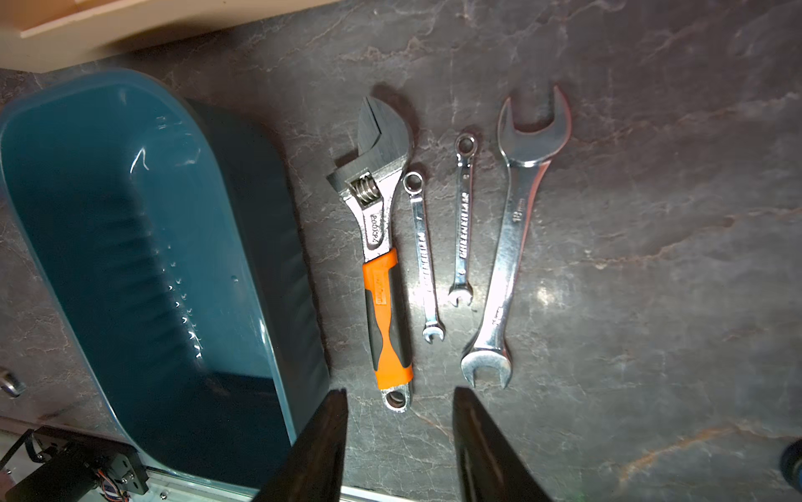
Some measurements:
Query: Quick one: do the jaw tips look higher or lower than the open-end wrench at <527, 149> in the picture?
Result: lower
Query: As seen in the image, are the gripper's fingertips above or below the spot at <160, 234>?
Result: below
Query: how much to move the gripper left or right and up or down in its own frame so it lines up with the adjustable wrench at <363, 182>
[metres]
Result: left 0.021 metres / up 0.045 metres
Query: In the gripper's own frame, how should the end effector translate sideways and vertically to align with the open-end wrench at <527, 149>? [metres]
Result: right 0.068 metres / up 0.065 metres
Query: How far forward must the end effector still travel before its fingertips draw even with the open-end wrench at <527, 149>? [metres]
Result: ~0.093 metres
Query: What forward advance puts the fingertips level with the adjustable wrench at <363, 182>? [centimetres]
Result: ~10.4 centimetres
